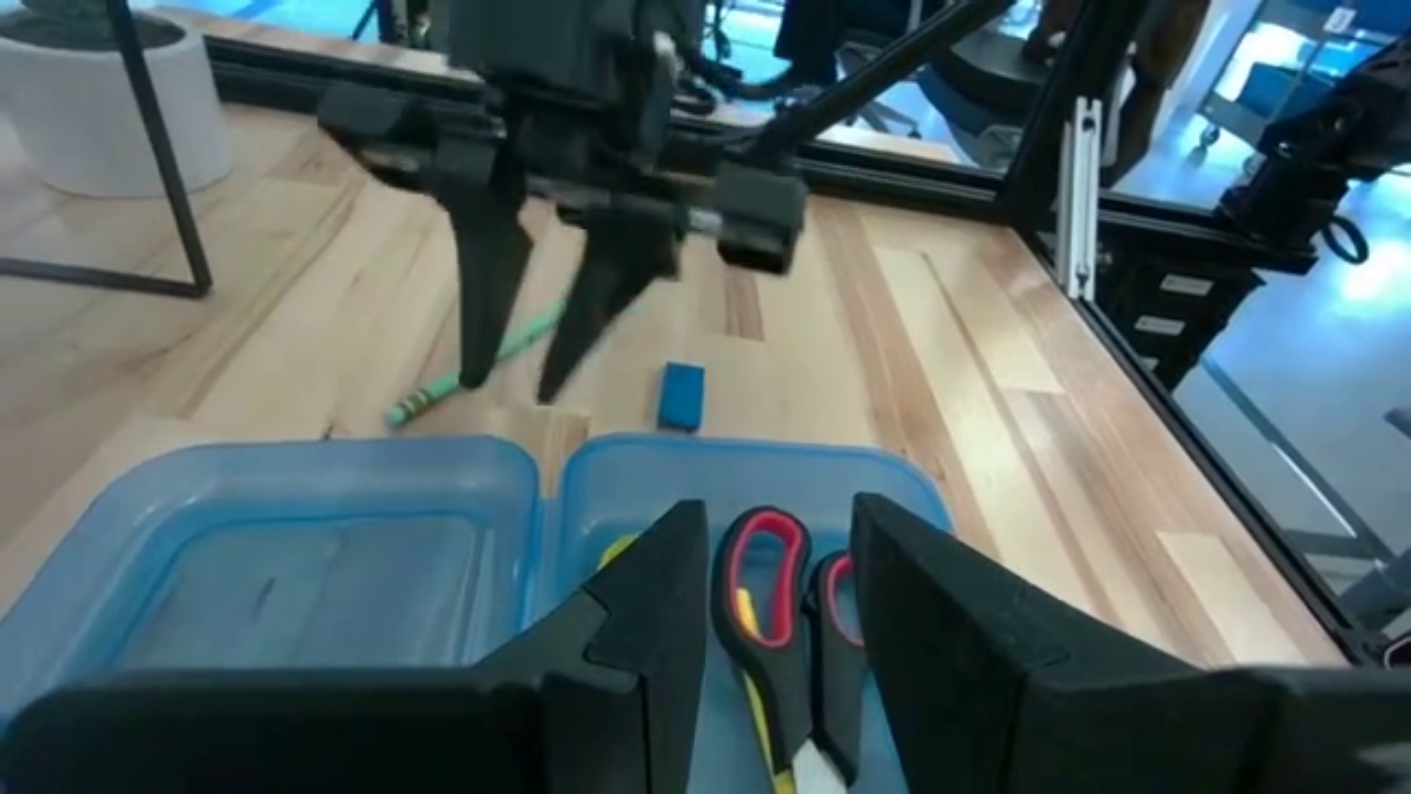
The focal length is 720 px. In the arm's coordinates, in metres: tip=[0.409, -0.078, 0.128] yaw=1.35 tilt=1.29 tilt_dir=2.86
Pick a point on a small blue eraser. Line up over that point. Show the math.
Small blue eraser: pixel (682, 395)
Where the gripper would land: below the picture
Offset right in the picture: about -0.001 m
Offset up in the picture: about 0.198 m
Picture right, in the arm's axes = (cos(yaw), sin(yaw)) = (cos(1.35), sin(1.35)) = (0.219, 0.976)
Picture up, in the arm's axes = (-sin(yaw), cos(yaw)) = (-0.976, 0.219)
Move = offset right * picture right + offset up * picture up = -0.001 * (0.219, 0.976) + 0.198 * (-0.976, 0.219) = (-0.193, 0.042) m
Goal = tip + move = (0.409, -0.078) + (-0.193, 0.042) = (0.216, -0.036) m
Distance to move = sqrt((-0.193)^2 + 0.042^2) = 0.198 m
Lined up to begin with (within 0.02 m)? 0.198 >= 0.02, so no
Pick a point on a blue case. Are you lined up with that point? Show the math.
Blue case: pixel (289, 497)
Where the gripper would land: below the picture
Offset right in the picture: about -0.137 m
Offset up in the picture: about 0.103 m
Picture right, in the arm's axes = (cos(yaw), sin(yaw)) = (cos(1.35), sin(1.35)) = (0.219, 0.976)
Picture up, in the arm's axes = (-sin(yaw), cos(yaw)) = (-0.976, 0.219)
Move = offset right * picture right + offset up * picture up = -0.137 * (0.219, 0.976) + 0.103 * (-0.976, 0.219) = (-0.131, -0.111) m
Goal = tip + move = (0.409, -0.078) + (-0.131, -0.111) = (0.278, -0.189) m
Distance to move = sqrt((-0.131)^2 + (-0.111)^2) = 0.172 m
Lined up (within 0.02 m)? 0.172 >= 0.02, so no
